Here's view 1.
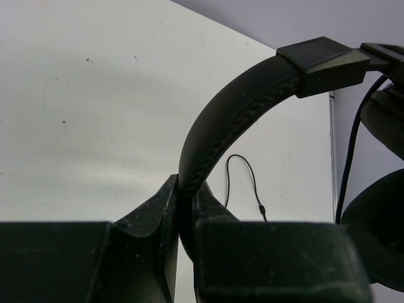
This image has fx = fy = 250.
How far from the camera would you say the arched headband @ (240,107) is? approximately 9.1 cm
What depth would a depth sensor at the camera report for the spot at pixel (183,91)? approximately 53.9 cm
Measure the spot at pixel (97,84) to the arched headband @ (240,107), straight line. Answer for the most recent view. approximately 43.5 cm
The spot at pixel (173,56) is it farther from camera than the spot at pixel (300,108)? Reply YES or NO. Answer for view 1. NO
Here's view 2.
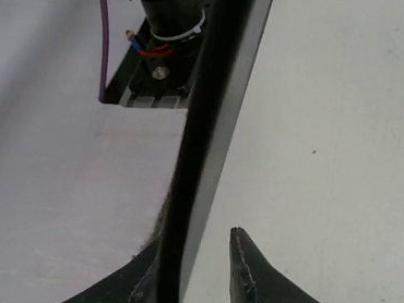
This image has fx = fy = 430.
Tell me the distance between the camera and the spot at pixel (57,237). approximately 36.9 cm
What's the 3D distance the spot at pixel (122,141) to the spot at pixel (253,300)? approximately 35.6 cm
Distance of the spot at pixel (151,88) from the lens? approximately 46.7 cm
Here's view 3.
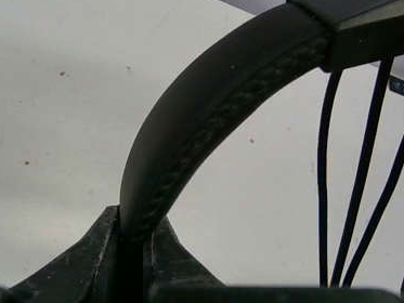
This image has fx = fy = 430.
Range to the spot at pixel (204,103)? approximately 9.6 cm
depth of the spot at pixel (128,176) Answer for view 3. approximately 11.2 cm
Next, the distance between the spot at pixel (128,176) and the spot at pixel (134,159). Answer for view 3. approximately 0.5 cm
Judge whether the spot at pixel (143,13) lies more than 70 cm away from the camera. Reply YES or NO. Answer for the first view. NO
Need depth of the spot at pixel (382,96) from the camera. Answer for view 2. approximately 37.8 cm
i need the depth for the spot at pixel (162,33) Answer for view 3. approximately 62.1 cm
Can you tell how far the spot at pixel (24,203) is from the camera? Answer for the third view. approximately 46.9 cm
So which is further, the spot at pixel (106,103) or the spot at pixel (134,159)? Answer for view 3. the spot at pixel (106,103)
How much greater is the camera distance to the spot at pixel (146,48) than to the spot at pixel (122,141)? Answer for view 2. approximately 7.9 cm
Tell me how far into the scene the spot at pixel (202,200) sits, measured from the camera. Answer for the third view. approximately 57.6 cm
